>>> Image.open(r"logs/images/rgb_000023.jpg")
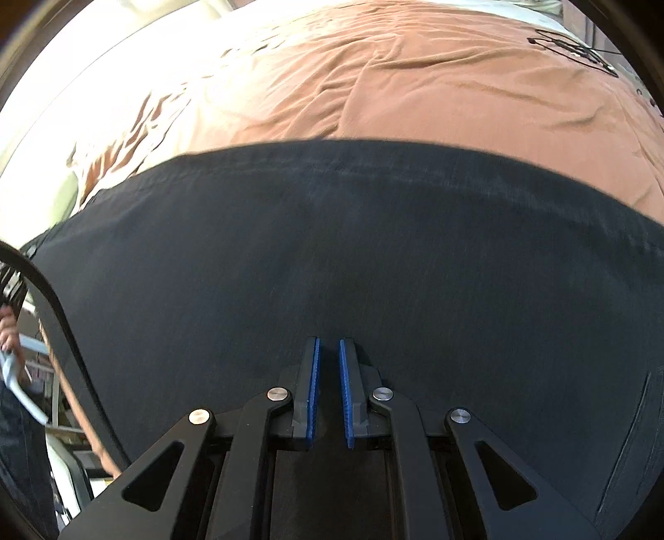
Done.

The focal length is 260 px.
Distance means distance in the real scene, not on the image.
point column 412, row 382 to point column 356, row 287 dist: 5.4 centimeters.
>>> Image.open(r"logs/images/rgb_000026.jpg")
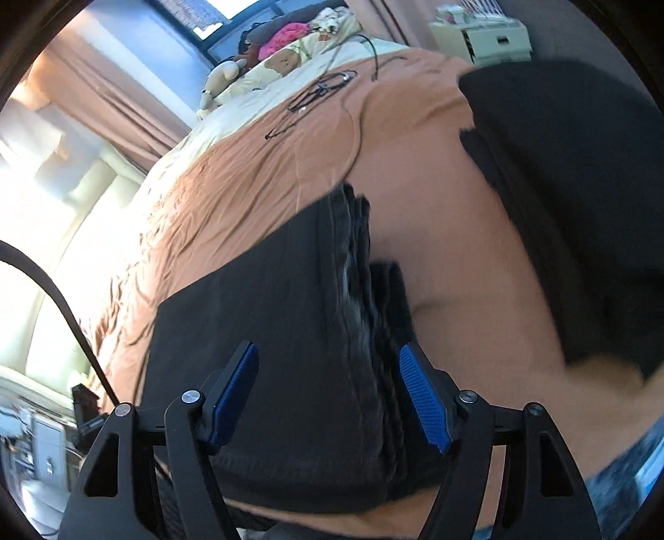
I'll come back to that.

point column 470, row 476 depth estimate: 4.1 centimeters.
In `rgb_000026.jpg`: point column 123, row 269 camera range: 68.8 centimeters.
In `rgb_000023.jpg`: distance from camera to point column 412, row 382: 10.4 centimeters.
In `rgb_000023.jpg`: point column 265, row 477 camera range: 4.5 centimeters.
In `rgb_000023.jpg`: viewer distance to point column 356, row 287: 12.8 centimeters.
